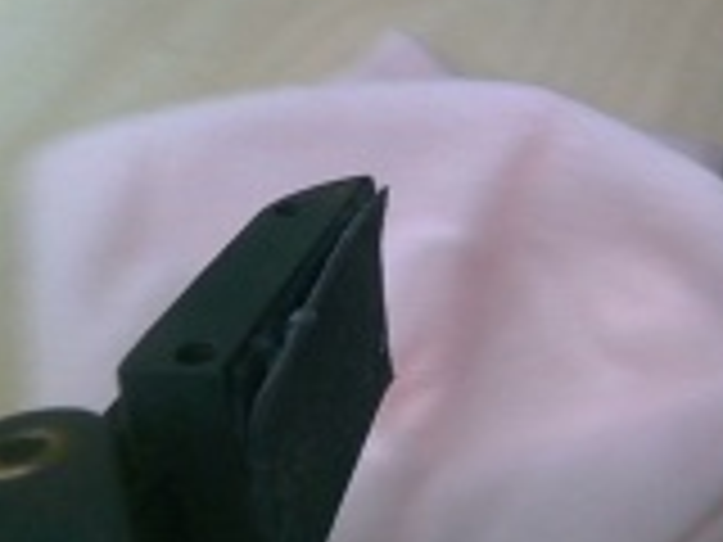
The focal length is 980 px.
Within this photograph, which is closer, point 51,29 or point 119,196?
point 119,196

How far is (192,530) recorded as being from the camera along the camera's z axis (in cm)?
7.2

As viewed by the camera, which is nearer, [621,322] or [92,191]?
[621,322]

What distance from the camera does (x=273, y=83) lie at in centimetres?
16.9

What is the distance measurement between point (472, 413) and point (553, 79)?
7.5cm

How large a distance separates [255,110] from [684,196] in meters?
0.056

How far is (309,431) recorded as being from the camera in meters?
0.080

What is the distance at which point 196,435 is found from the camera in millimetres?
70

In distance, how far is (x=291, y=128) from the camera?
126 millimetres

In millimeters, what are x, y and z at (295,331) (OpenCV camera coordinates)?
(-4, 4, 77)

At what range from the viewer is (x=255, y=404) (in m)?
0.071

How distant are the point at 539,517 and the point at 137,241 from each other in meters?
0.061

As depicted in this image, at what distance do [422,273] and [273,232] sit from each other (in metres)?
0.030

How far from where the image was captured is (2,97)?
0.578 feet

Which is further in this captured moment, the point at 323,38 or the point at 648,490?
the point at 323,38

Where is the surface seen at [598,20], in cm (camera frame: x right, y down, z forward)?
(4.1, -4.4, 16.4)

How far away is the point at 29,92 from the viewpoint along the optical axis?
17.6 cm

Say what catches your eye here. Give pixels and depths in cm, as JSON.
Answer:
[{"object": "folded pink cloth", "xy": [539, 295], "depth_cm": 11.2}]
